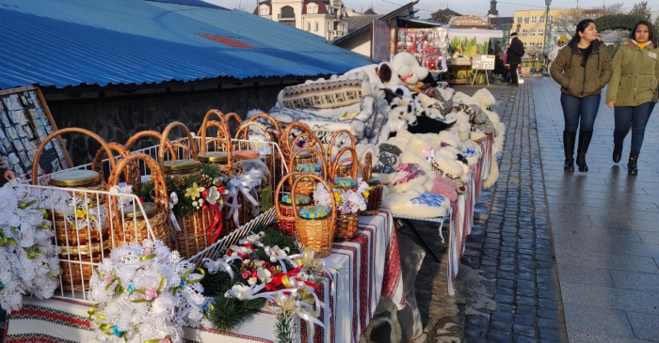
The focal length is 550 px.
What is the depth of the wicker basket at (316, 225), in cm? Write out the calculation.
Opposite edges: (310, 173), (320, 258)
Physical size ≈ 37.6 cm
Size in pixels = sqrt((320 - 310)^2 + (258 - 173)^2) = 86 px
Distance = focal length * physical size / size in pixels = 550 * 37.6 / 86 = 240.5 cm
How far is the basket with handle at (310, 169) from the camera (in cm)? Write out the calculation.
Opposite edges: (308, 146), (308, 195)
Physical size ≈ 25.3 cm
Size in pixels = 195 - 146 = 49 px
Distance = focal length * physical size / size in pixels = 550 * 25.3 / 49 = 284.0 cm
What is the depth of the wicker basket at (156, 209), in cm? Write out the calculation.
Opposite edges: (135, 152), (141, 240)
Physical size ≈ 31.2 cm
Size in pixels = sqrt((141 - 135)^2 + (240 - 152)^2) = 88 px
Distance = focal length * physical size / size in pixels = 550 * 31.2 / 88 = 195.0 cm
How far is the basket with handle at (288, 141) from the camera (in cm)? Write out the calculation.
Opposite edges: (308, 125), (282, 153)
Physical size ≈ 22.4 cm
Size in pixels = sqrt((308 - 282)^2 + (153 - 125)^2) = 38 px
Distance = focal length * physical size / size in pixels = 550 * 22.4 / 38 = 324.2 cm
